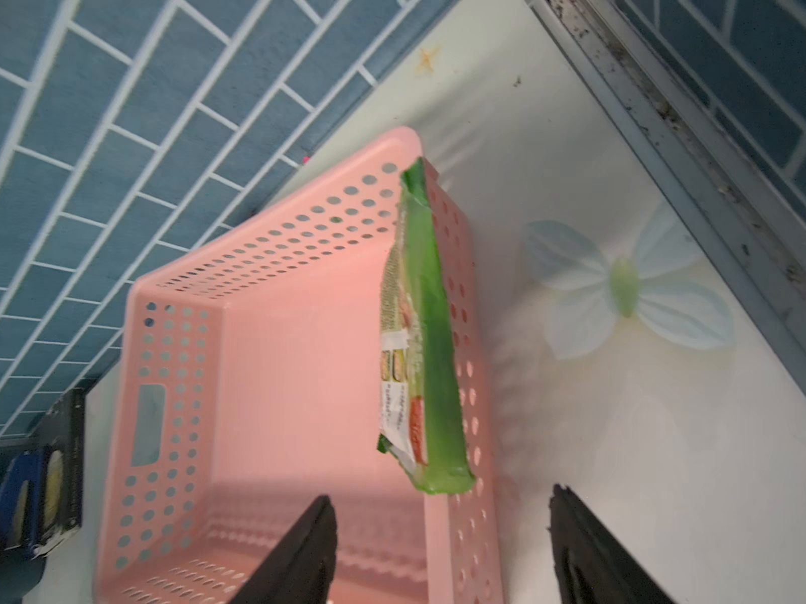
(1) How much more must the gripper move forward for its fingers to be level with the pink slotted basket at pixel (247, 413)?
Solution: 19.9 cm in the pointing direction.
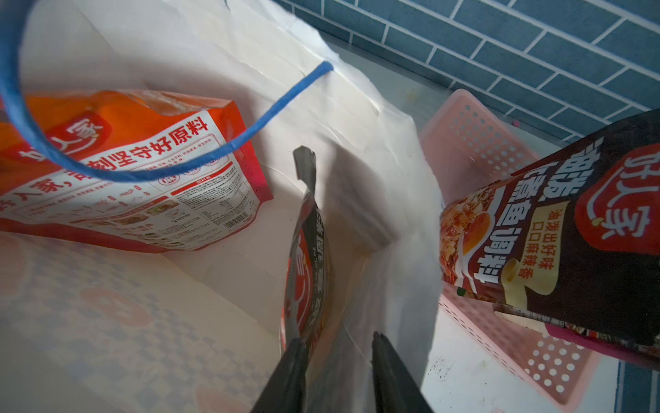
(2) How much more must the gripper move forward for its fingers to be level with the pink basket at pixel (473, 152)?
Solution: 34.9 cm in the pointing direction.
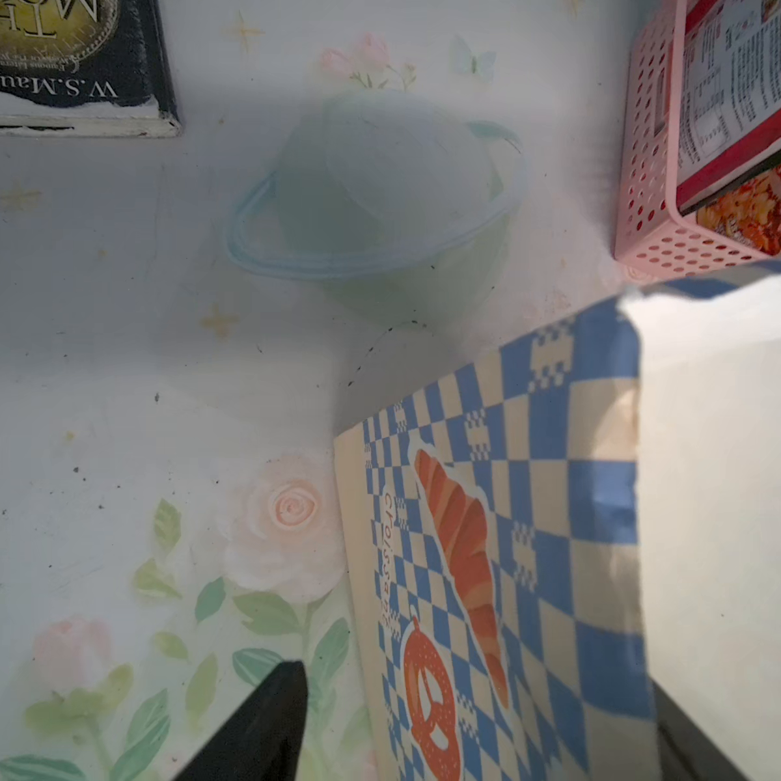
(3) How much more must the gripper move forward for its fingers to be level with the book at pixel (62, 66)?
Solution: 27.8 cm in the pointing direction.
